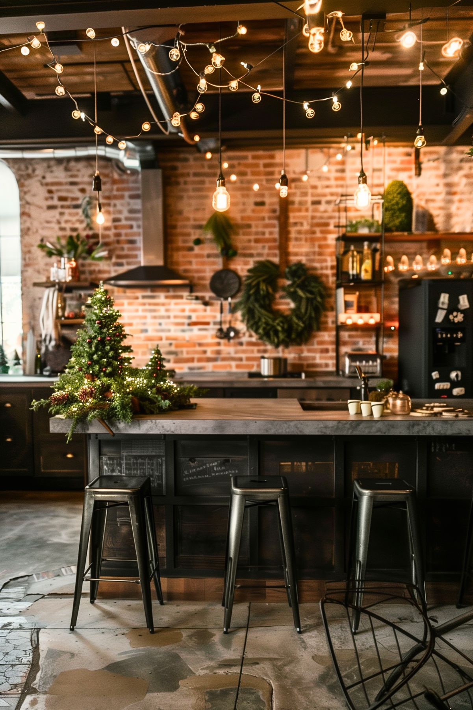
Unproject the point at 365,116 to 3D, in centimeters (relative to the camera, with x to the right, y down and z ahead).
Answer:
(111, -206, 477)

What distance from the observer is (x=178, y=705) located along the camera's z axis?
7.47 ft

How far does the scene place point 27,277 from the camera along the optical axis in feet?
20.6

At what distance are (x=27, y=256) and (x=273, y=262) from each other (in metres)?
2.79

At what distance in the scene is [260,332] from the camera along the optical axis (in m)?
6.04

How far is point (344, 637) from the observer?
2.81 metres

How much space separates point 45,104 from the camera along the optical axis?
495 cm

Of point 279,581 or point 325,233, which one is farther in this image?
point 325,233

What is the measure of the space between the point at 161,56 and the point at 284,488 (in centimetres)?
283

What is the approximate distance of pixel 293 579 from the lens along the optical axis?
2.79 meters

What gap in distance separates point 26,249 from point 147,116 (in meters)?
2.26

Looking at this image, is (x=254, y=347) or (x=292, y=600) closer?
(x=292, y=600)

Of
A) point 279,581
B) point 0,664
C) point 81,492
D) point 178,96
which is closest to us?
point 0,664

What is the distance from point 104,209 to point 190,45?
11.7 ft

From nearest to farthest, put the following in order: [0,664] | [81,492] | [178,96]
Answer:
[0,664] → [178,96] → [81,492]

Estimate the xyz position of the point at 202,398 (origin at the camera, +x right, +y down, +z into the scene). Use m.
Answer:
(-0.26, 0.33, 4.17)

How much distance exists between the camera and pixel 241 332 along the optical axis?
6.18 meters

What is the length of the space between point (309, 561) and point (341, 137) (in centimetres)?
375

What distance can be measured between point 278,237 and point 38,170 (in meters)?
2.83

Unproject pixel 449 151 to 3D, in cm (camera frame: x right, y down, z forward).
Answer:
(229, -219, 593)

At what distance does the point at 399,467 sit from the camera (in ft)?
10.6

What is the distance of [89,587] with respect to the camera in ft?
11.2

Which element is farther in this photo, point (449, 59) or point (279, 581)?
point (449, 59)
